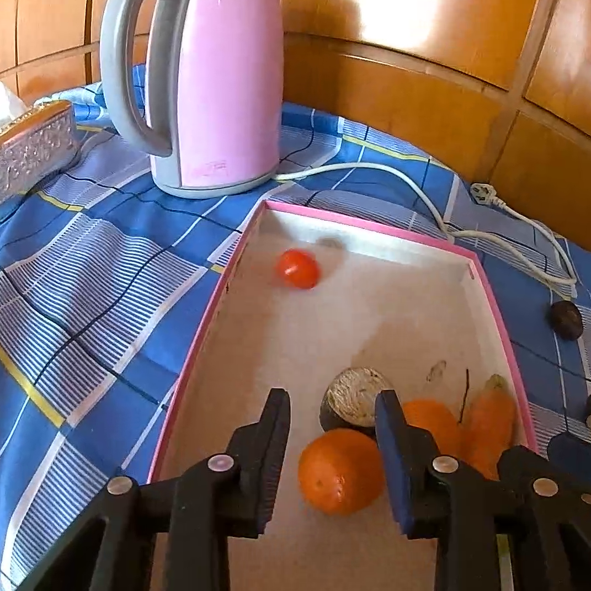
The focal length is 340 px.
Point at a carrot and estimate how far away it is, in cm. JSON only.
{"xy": [488, 424], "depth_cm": 16.2}
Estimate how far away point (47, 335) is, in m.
0.165
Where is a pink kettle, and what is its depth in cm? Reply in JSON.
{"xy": [215, 58], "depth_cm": 20.6}
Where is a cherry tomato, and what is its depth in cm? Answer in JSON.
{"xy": [298, 267], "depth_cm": 22.8}
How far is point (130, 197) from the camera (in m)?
0.283
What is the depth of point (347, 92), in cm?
39.0
